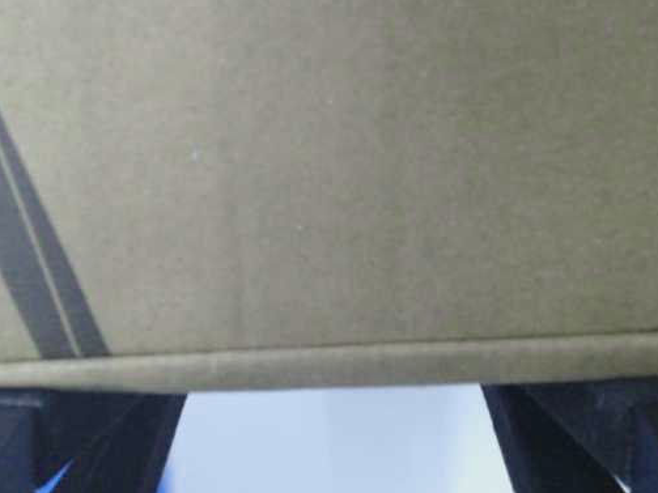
<question>Range to the box seen at (346,130)? Round it.</question>
<answer>about 9 cm</answer>
<question>Estimate the distance between the camera and the surface at (43,343). Round it.</question>
<answer>about 10 cm</answer>
<question>How far off is the surface at (382,12) from the surface at (139,290)? Round it.</question>
<answer>about 4 cm</answer>
<question>Distance of the surface at (555,369) from camera < 20 cm?</question>
<answer>yes</answer>
<question>Please tell me the depth of the surface at (450,228) as seen from the camera. Round it.</question>
<answer>about 9 cm</answer>
<question>Depth to the surface at (139,290), please. Round it.</question>
<answer>about 9 cm</answer>
<question>How far back from the lens is the surface at (382,12)? Round it.</question>
<answer>about 8 cm</answer>
